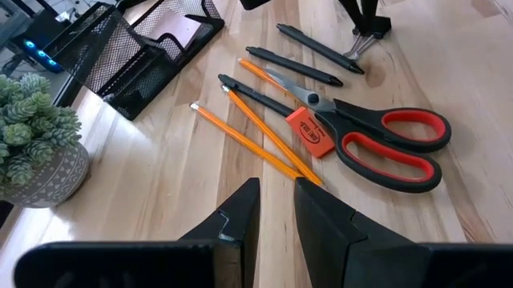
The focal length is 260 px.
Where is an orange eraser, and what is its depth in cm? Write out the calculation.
Location: (309, 131)
Opposite edges: (294, 111), (326, 153)
Span in pixels = √((326 − 294)² + (153 − 111)²) = 53 px
Physical span ≈ 4.8 cm
Depth = focal length × physical span / span in pixels = 260 × 4.8 / 53 = 23.5 cm
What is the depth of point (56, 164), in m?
0.283
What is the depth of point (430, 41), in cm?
24.3
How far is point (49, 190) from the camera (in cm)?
28.3
